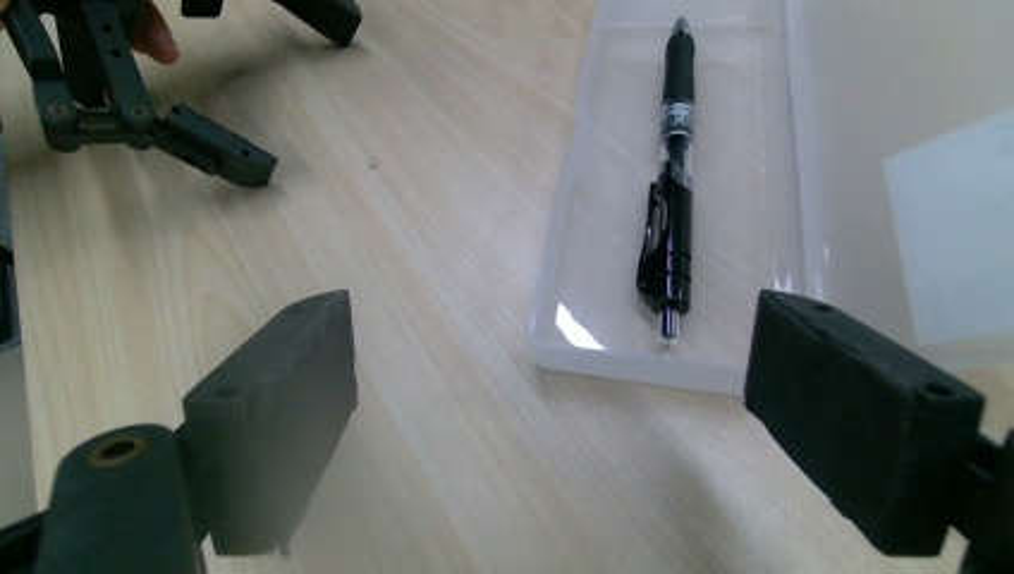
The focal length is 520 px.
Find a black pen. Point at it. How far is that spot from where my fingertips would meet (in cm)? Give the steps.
Where the fingertips would meet: pixel (547, 317), depth ≈ 11.2 cm
Black pen: pixel (663, 266), depth ≈ 15.7 cm
Ahead = object depth − fingertip depth = 15.7 − 11.2 = 4.5 cm
Right of the fingertips ≈ 3.9 cm
Down from the fingertips ≈ -1.3 cm
Total distance = √(ahead² + right² + down²) = √(4.5² + 3.9² + (-1.3)²) = 6.1 cm
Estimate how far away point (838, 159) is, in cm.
18.0
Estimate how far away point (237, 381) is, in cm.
6.7
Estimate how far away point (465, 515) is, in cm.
14.0
